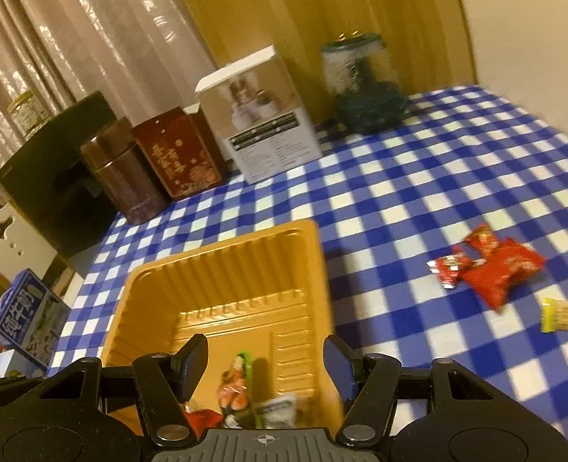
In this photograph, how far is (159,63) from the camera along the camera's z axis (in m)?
1.254

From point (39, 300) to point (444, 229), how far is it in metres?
0.997

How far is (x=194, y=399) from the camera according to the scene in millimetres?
259

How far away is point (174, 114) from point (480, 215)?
1.526 ft

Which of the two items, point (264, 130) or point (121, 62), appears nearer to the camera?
point (264, 130)

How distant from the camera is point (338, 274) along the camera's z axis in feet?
1.039

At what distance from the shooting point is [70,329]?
1.316 ft

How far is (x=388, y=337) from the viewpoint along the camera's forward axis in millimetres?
244

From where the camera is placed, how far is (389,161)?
0.436 meters

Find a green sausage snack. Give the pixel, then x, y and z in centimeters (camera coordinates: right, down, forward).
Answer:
(237, 379), at (-3.7, 11.9, 23.3)

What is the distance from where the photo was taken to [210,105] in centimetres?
44.8

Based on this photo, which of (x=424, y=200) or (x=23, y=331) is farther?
(x=23, y=331)

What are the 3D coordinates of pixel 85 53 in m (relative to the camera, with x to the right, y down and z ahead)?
(-0.924, -0.893, 1.132)

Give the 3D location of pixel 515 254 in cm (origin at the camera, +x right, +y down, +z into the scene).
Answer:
(19.9, 1.4, 21.8)

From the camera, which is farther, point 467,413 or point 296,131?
point 296,131

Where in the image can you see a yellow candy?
[563,315]

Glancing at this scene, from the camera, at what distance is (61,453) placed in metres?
0.036

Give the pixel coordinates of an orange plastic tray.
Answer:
[224, 260]

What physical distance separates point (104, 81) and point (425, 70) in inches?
55.50

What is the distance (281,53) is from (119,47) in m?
1.111
